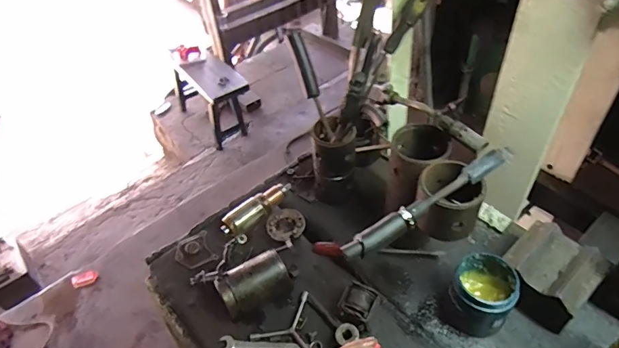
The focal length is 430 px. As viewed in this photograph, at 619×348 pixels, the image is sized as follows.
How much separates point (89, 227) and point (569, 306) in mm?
2289

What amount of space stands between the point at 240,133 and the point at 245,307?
2133 millimetres

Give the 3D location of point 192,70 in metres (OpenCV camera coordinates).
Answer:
(-0.695, -0.613, 2.528)

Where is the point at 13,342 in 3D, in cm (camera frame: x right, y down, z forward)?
(-110.1, 62.8, 159.9)

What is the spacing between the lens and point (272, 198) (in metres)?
0.87

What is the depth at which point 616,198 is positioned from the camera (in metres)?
1.26

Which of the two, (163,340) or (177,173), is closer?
(163,340)

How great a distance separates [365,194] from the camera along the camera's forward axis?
85.6 cm

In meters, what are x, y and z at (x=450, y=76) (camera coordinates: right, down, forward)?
(0.769, -0.534, 2.315)

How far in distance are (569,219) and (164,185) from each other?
6.747ft

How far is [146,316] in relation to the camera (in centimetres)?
163.5

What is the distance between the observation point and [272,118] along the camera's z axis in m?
2.85

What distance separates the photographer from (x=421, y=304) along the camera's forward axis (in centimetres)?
71.6

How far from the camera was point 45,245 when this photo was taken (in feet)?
7.51

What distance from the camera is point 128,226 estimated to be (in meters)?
2.29

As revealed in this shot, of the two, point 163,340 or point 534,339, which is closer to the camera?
point 534,339

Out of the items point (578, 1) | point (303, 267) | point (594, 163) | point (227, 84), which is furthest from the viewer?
point (227, 84)

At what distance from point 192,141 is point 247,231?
2.02 metres

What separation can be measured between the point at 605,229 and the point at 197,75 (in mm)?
2230

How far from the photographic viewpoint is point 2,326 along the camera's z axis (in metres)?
1.63

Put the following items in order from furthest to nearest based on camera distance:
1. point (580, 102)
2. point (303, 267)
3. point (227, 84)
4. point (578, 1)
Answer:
point (227, 84)
point (580, 102)
point (303, 267)
point (578, 1)

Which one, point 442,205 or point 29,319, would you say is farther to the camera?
point 29,319

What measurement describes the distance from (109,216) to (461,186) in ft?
7.21
